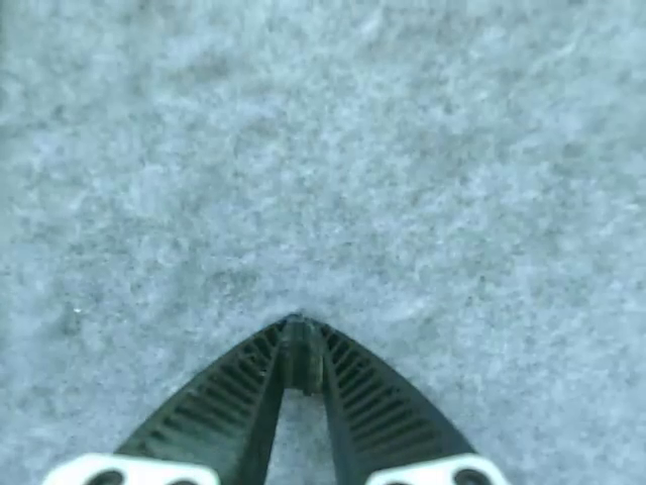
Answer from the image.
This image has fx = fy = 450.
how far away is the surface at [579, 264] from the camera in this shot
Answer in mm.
111 mm

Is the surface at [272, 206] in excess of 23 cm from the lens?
No

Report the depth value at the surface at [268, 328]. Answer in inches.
4.4 in

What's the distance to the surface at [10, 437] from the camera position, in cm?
12.7 cm

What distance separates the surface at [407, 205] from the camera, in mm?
112 mm

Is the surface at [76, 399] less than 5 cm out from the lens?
No

